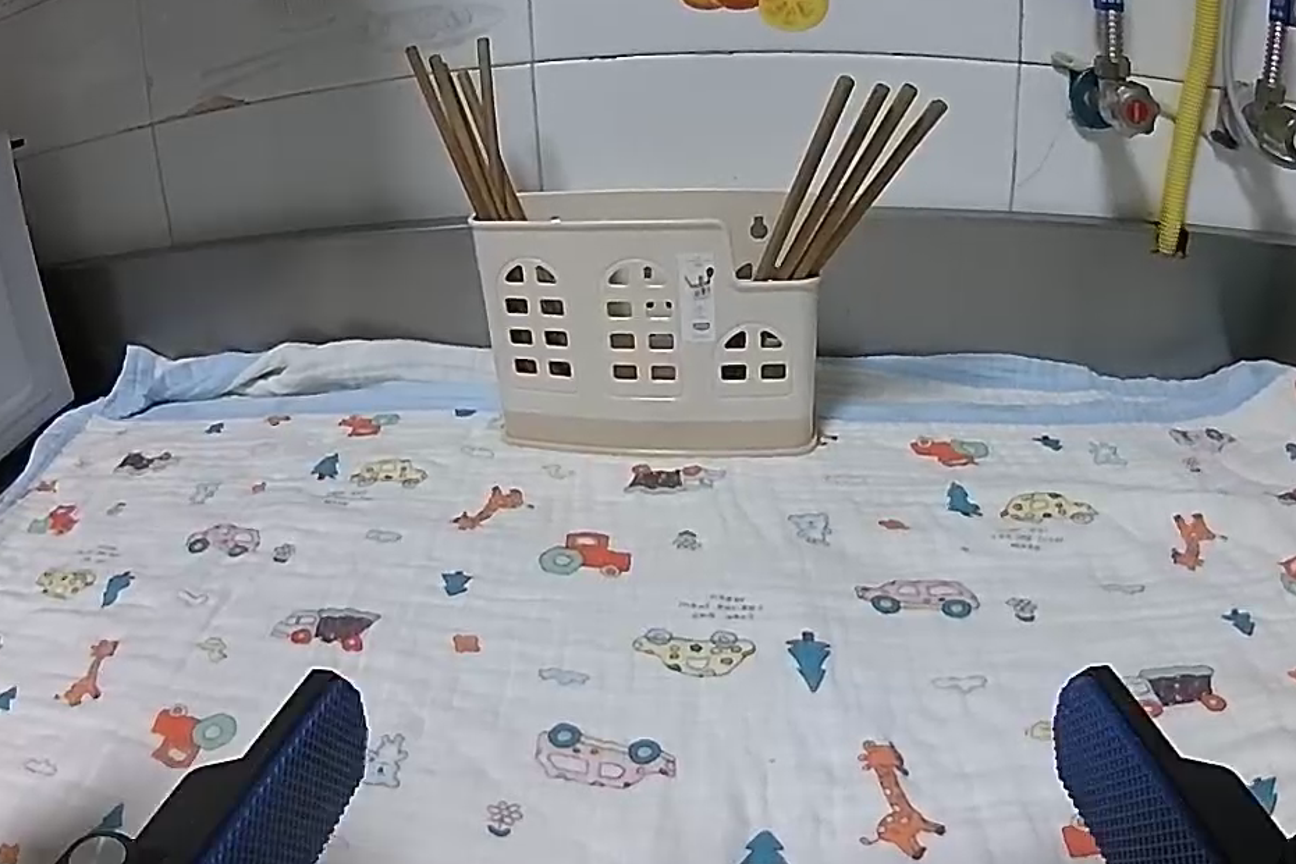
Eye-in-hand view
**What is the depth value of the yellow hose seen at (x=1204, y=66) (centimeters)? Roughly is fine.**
47 centimeters

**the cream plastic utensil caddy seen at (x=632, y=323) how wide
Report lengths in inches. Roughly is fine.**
7 inches

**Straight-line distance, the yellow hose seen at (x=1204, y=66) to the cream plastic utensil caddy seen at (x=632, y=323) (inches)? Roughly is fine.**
17 inches

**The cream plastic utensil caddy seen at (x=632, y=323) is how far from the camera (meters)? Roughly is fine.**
0.47 meters

